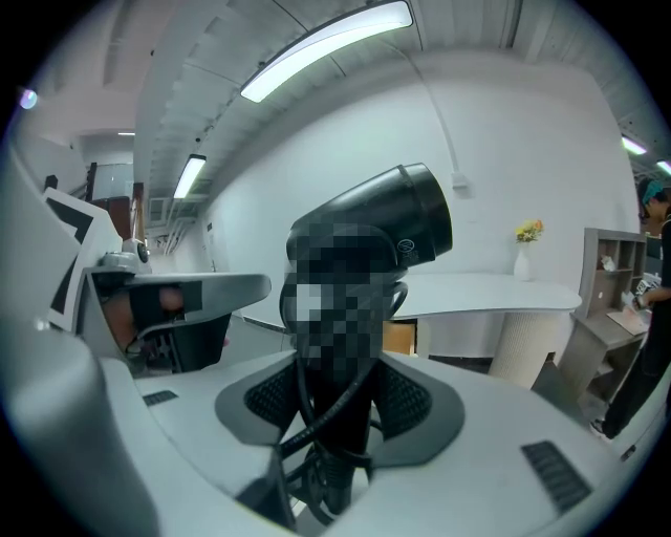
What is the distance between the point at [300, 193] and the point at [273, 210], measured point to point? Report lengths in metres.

About 0.44m.

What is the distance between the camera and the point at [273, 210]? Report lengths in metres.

About 1.66m.

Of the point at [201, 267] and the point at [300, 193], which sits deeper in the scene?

The point at [201, 267].

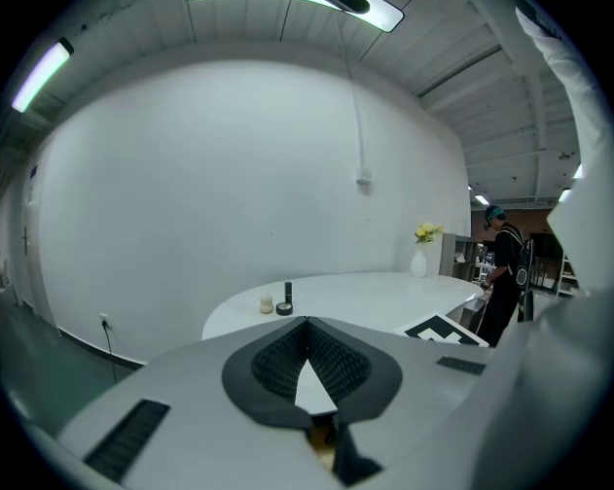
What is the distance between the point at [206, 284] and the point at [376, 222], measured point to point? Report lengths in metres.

About 1.03m.

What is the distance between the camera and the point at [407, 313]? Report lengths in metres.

About 0.37m.

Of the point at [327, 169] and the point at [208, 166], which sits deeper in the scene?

The point at [327, 169].

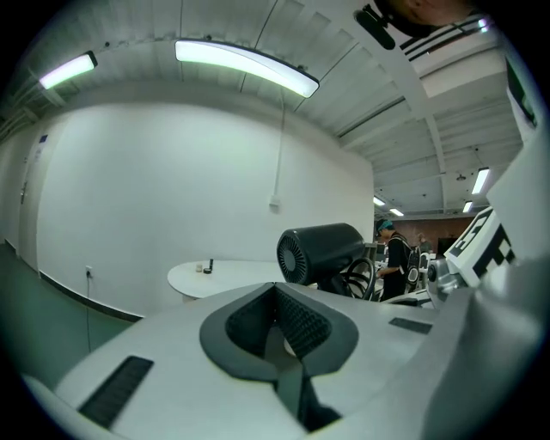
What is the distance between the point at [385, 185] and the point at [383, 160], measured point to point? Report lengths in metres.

About 1.22m.

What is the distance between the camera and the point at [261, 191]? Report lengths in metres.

About 1.24m.

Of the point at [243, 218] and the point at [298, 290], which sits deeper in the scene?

The point at [243, 218].

